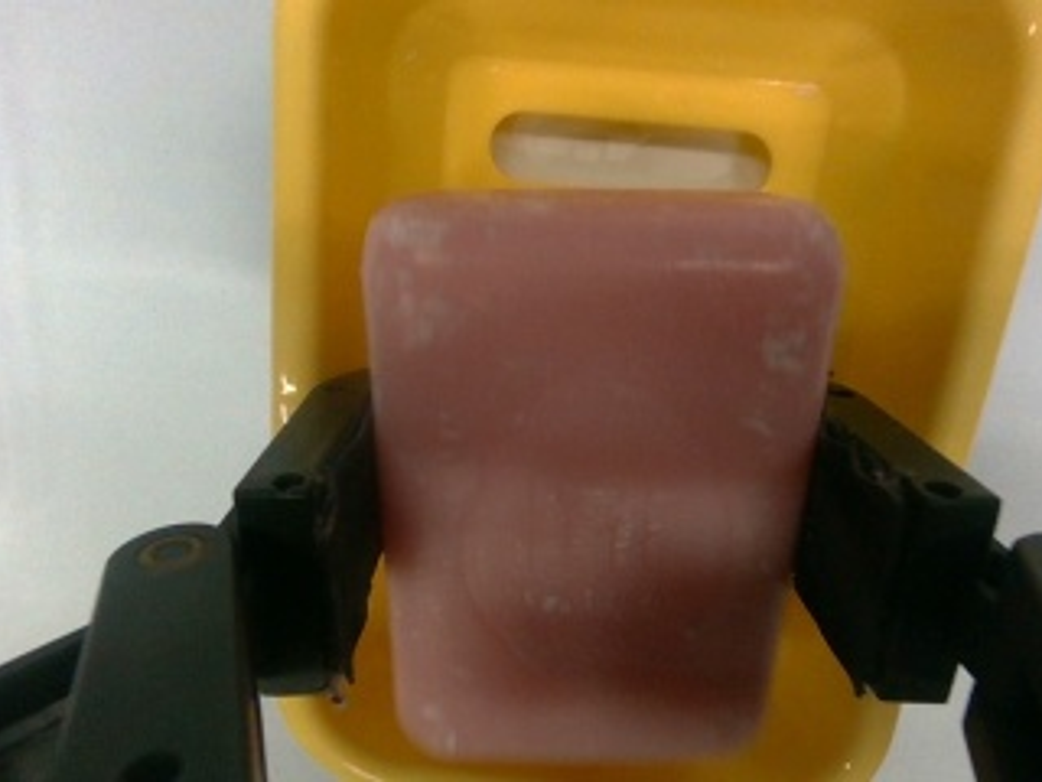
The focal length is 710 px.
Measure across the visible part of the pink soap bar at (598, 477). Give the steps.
Physical size ≈ 4.4 cm
Endpoints: (382, 477), (805, 477)
Size in pixels = 805 - 382 = 423 px
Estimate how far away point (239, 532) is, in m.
0.067
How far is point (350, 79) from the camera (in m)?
0.089
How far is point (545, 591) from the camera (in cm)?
7.6
